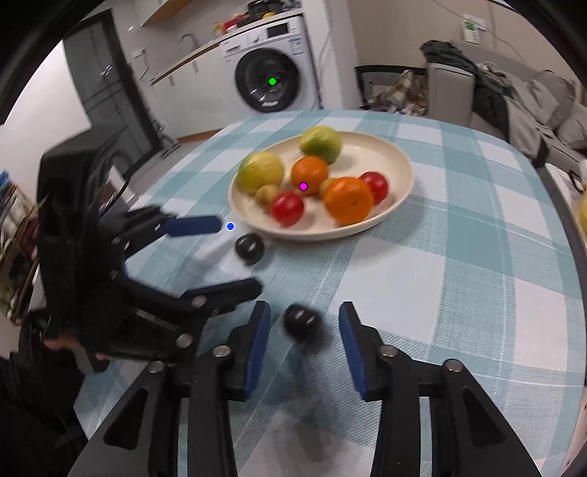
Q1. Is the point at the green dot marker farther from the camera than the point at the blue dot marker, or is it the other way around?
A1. point at the green dot marker

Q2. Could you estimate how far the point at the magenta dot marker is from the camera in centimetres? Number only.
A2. 21.4

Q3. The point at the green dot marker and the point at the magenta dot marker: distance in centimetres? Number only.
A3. 154.5

